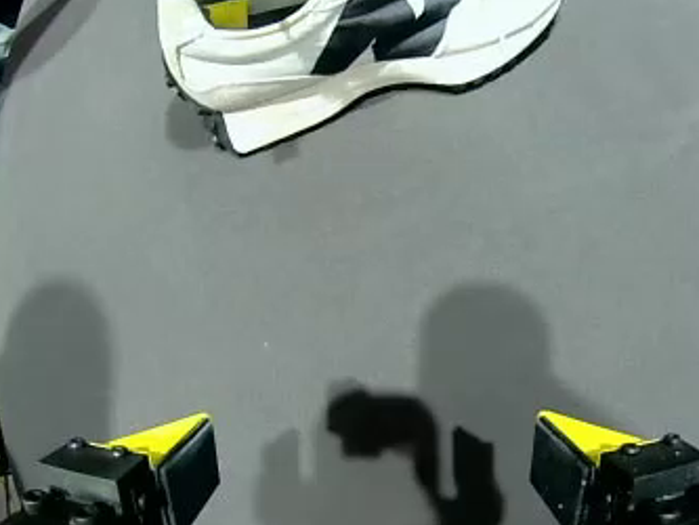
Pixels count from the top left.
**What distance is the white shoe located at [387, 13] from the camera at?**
Around 22.2 centimeters

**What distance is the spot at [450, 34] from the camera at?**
Around 24.9 centimeters

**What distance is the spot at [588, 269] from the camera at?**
Around 23.9 centimeters

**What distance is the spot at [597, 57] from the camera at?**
Around 28.0 centimeters

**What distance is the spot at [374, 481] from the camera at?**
Around 22.4 centimeters

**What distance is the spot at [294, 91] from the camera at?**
Around 25.4 centimeters

